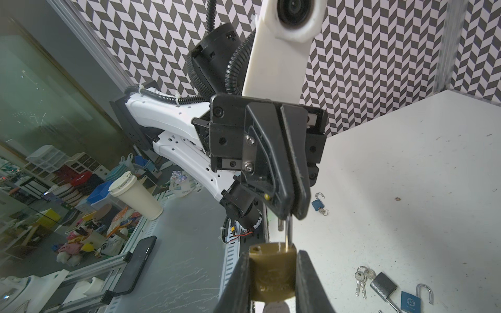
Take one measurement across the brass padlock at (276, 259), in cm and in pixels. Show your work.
Physical size ~ 2.1 cm
Edges: (250, 260), (296, 259)
Size in the image = sqrt((296 - 250)**2 + (260 - 259)**2) = 46 px
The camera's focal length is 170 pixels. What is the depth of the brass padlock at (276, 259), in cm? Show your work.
Distance = focal length * physical size / size in the image = 170 * 2.1 / 46 = 7.8 cm
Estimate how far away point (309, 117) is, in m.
0.154
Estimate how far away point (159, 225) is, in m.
0.654
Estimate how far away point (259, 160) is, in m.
0.125
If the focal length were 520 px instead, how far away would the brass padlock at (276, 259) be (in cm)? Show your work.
Distance = focal length * physical size / size in the image = 520 * 2.1 / 46 = 23.7 cm
